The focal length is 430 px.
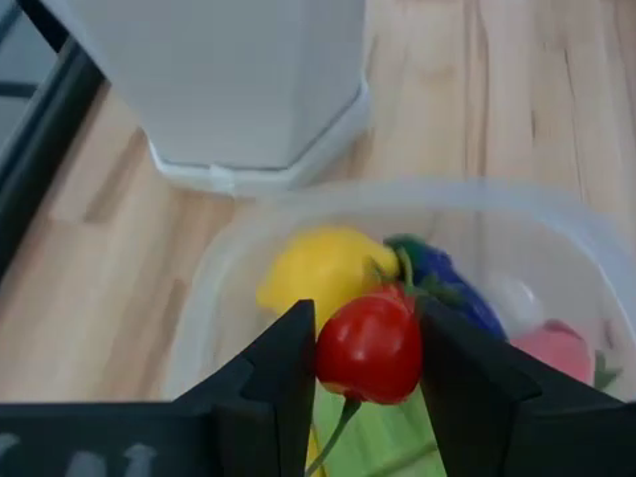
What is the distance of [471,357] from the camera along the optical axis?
71 mm

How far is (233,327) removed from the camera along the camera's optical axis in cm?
18.8

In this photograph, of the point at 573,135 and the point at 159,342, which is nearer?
the point at 159,342

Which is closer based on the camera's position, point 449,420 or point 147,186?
point 449,420

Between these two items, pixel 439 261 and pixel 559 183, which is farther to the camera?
pixel 559 183

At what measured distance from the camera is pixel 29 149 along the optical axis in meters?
0.25

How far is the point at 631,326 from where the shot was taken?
146 mm

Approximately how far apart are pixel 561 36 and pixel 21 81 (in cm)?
191.2

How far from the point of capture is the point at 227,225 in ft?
0.75

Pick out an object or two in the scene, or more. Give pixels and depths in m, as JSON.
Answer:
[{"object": "small red tomato", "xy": [370, 347], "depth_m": 0.088}, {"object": "yellow fruit", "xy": [317, 272], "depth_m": 0.162}]

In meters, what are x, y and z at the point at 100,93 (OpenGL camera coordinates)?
(-0.145, 0.097, -0.287)

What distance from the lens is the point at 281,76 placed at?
0.17 meters

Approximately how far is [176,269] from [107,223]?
54 mm

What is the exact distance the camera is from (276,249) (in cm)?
18.3

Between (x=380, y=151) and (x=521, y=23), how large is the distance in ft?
0.44

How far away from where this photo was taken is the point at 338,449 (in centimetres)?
13.8

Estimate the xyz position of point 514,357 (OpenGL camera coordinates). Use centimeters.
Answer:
(3.3, -2.0, -7.1)

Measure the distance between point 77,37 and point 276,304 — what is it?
0.12 meters
